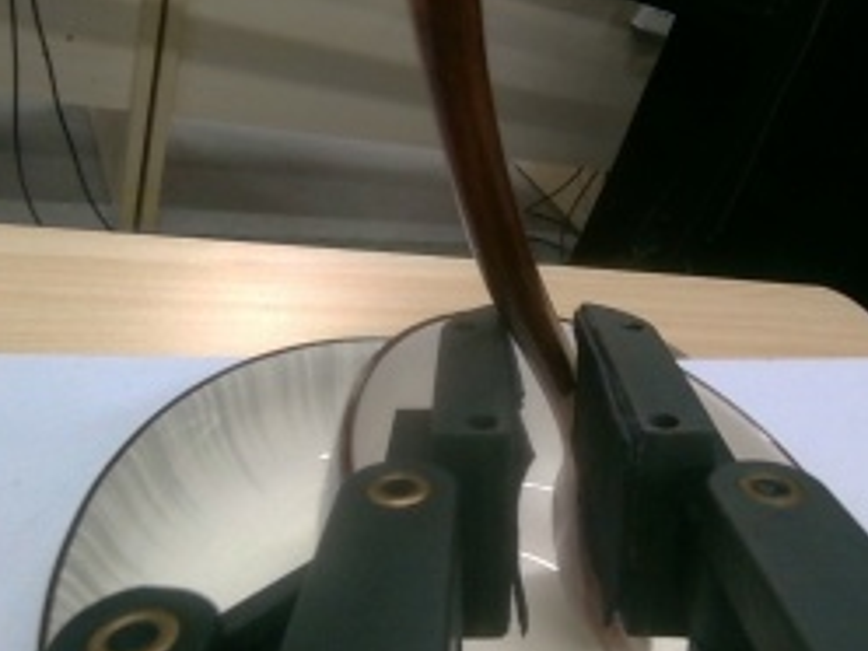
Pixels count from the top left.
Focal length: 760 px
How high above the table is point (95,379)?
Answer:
Approximately 2.9 centimeters
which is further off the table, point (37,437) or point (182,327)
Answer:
Point (37,437)
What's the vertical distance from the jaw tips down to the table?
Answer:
Approximately 14.0 centimeters
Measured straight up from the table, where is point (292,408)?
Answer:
Approximately 4.9 centimeters
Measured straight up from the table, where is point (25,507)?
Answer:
Approximately 3.1 centimeters
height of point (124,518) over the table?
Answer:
Approximately 5.7 centimeters
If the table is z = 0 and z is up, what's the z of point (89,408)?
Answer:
Approximately 2.9 centimeters
